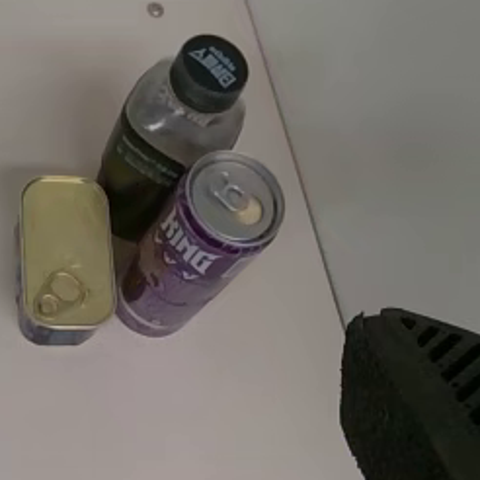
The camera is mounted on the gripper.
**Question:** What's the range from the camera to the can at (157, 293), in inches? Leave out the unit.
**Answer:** 18

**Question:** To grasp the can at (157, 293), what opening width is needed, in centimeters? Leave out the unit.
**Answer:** 5

